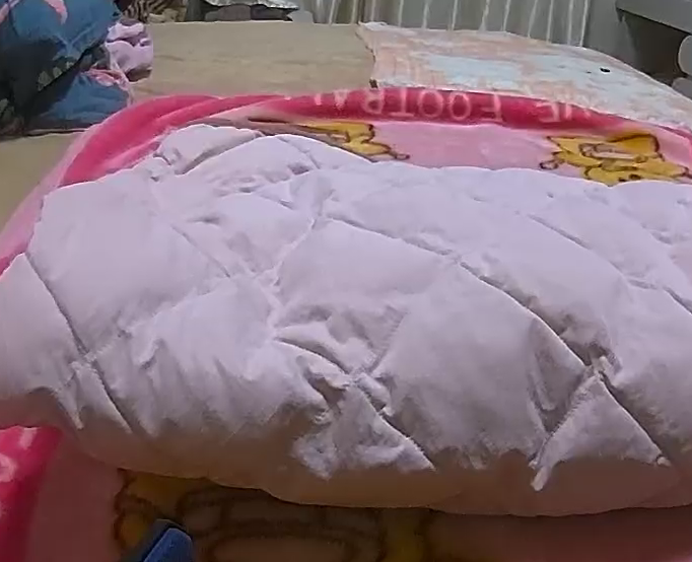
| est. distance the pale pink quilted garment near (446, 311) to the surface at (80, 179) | 21.6 inches |
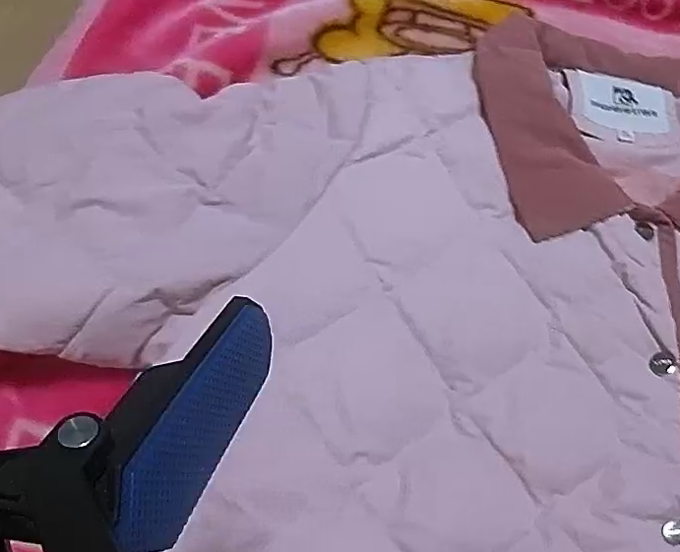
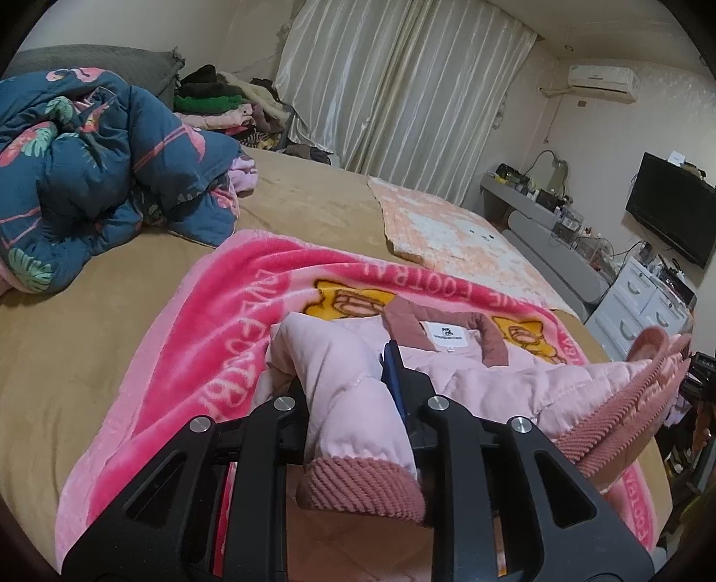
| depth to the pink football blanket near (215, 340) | 12.6 inches |
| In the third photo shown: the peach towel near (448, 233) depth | 41.1 inches |
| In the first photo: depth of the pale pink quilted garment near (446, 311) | 9.7 inches |
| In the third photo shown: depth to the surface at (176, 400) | 9.6 inches |
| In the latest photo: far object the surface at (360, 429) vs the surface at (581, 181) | the surface at (581, 181) |
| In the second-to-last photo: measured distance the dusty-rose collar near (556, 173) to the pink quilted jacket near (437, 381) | 6.2 inches |
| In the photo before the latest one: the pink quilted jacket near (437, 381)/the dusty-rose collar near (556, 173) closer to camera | the pink quilted jacket |
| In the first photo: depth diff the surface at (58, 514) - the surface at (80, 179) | -15.3 inches |
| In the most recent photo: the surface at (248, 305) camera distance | 15.5 inches |
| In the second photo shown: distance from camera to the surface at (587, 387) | 12.0 inches |
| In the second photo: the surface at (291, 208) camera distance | 13.5 inches |
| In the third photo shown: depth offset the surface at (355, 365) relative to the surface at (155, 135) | -11.2 inches |
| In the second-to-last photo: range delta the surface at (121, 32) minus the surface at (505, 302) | 4.0 inches |
